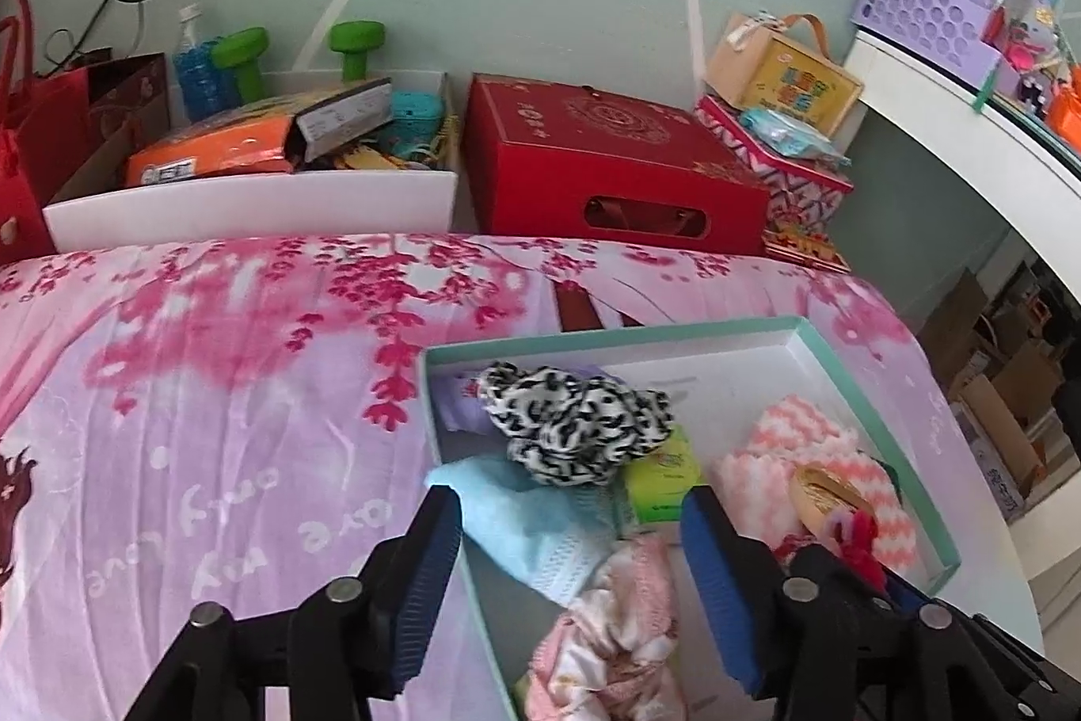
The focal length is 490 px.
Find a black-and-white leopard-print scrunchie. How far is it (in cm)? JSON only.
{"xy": [571, 429], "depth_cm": 18.7}
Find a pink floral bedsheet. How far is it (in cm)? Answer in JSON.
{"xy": [162, 429], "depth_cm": 20.0}
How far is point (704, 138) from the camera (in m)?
0.594
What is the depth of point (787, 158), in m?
0.561
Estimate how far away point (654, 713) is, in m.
0.143
